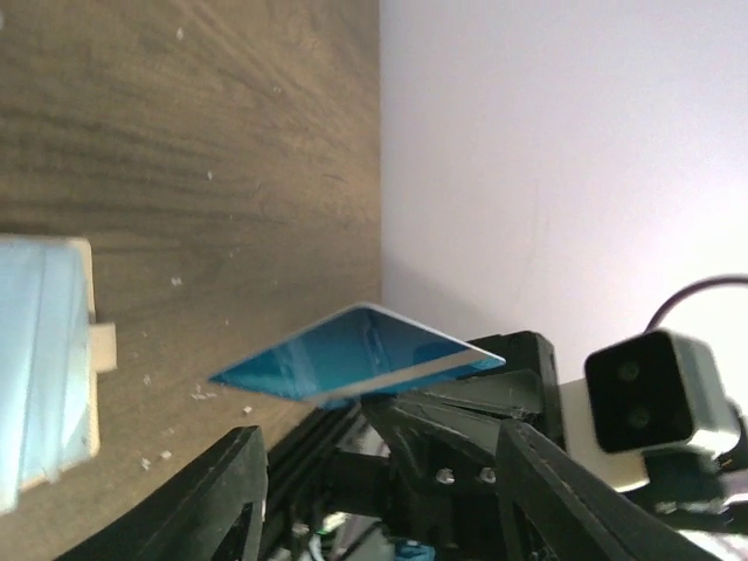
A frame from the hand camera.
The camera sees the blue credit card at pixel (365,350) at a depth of 5.1 in.
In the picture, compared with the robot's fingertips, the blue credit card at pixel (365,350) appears higher.
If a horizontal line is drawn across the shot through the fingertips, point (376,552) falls below it.
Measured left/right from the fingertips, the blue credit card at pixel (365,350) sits 0.2 in to the left.
